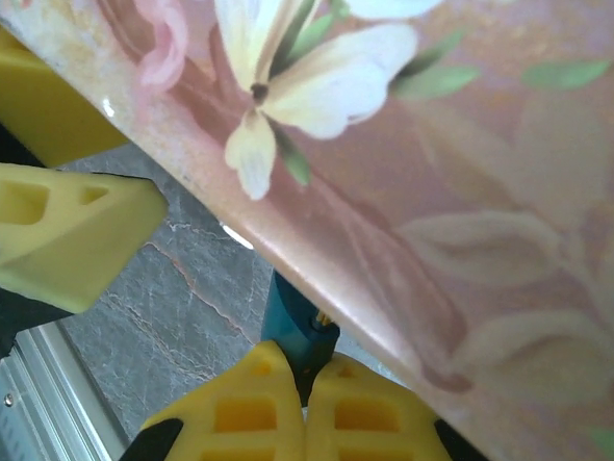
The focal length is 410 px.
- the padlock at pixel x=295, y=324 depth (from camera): 8.1cm
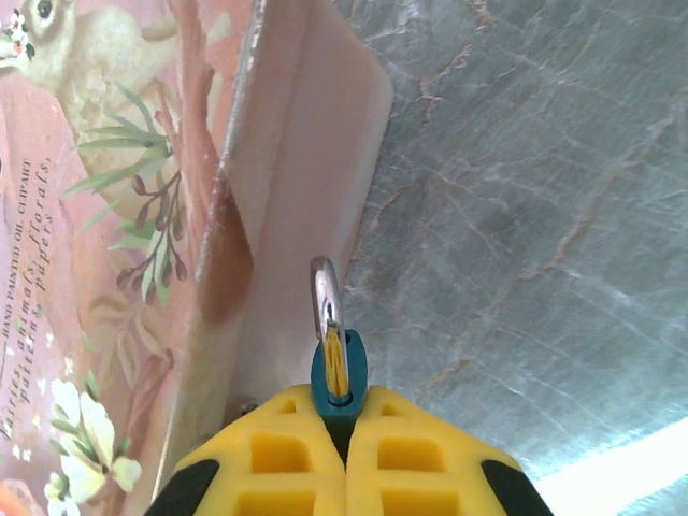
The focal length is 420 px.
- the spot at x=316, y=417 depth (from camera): 7.8cm
